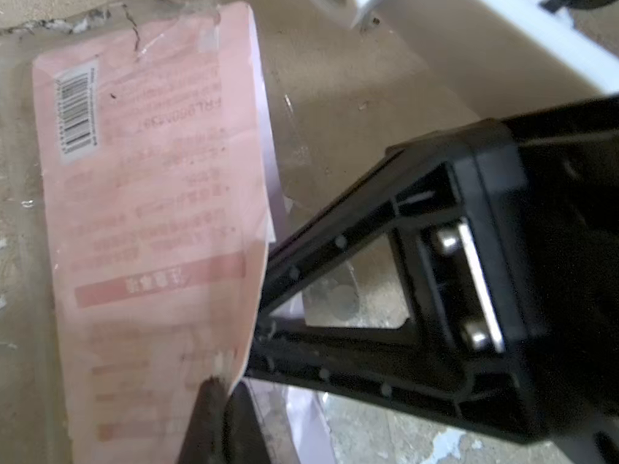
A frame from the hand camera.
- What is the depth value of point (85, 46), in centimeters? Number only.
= 12.8
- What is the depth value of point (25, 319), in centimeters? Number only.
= 13.1
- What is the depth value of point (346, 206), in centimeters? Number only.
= 11.2
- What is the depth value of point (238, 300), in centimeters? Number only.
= 11.6
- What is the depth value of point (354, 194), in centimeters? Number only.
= 11.5
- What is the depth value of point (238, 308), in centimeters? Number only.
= 11.6
